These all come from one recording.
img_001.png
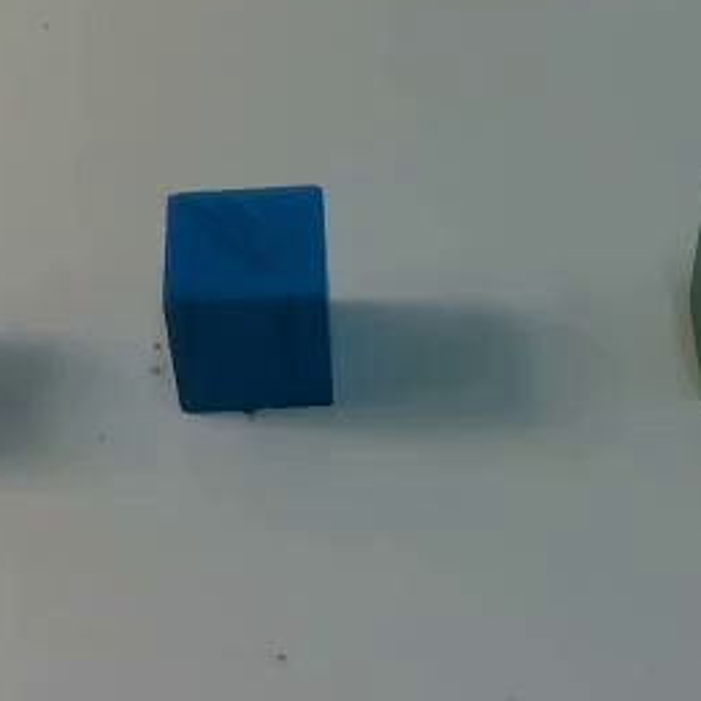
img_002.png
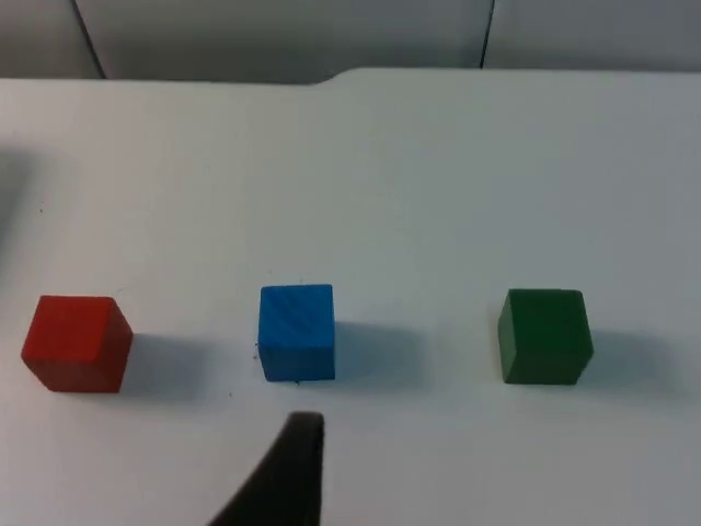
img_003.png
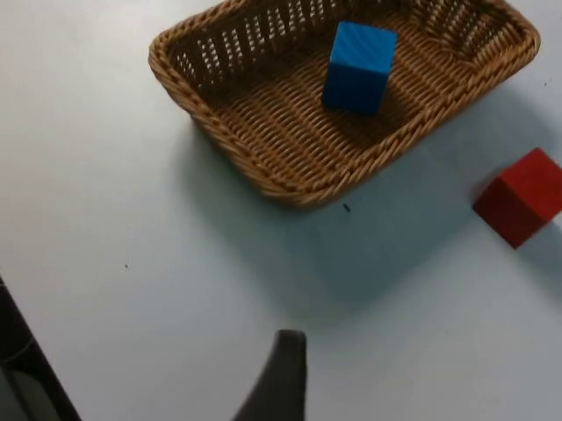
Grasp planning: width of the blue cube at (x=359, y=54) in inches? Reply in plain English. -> About 1.9 in, judging by the image.
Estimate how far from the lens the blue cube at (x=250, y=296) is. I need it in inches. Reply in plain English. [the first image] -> It's about 19.4 in away.
